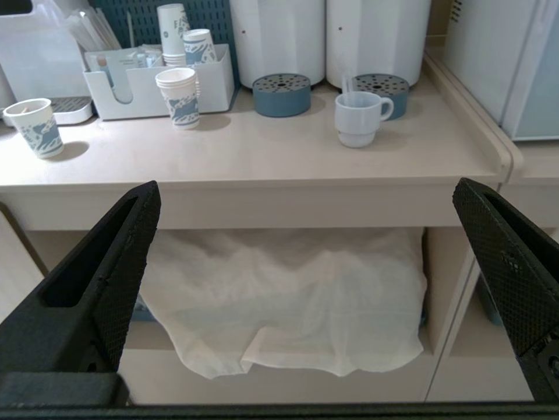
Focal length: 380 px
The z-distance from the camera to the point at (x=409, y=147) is 24.9 inches.
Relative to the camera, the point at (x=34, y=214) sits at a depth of 26.3 inches.
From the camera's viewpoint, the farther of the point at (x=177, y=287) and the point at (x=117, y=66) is the point at (x=177, y=287).
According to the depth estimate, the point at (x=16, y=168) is 26.5 inches from the camera.
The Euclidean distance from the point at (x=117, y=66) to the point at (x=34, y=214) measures 12.6 inches.
